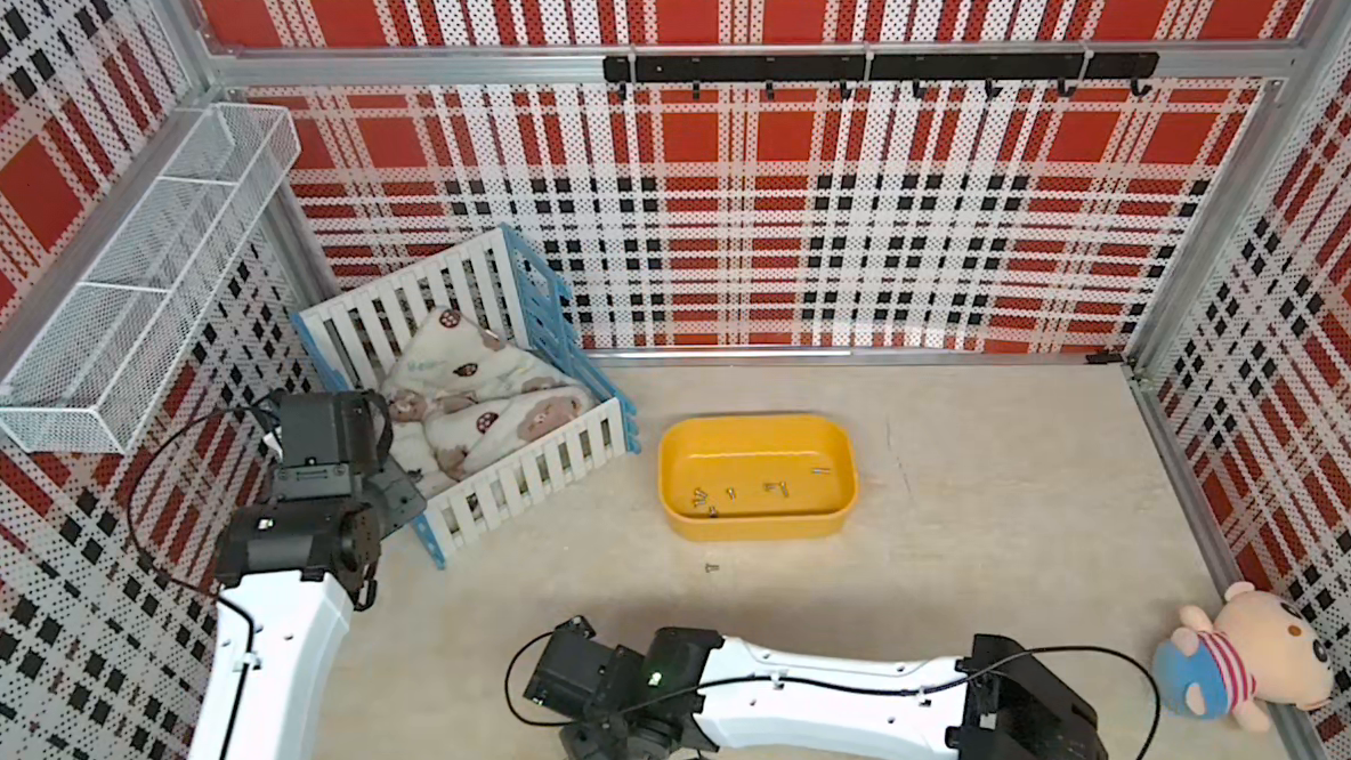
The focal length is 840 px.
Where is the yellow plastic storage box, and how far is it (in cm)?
(723, 477), 108.9 cm
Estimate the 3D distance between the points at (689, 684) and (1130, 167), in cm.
87.6
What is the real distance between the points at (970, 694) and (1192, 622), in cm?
53.0
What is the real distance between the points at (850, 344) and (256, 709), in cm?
100.1
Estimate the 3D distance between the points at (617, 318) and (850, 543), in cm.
49.8
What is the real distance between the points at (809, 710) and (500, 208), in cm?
81.4
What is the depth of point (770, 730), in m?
0.549
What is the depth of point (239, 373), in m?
1.005
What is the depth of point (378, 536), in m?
0.576
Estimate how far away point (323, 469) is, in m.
0.569
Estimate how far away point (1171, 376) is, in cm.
122.1
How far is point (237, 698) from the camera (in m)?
0.447
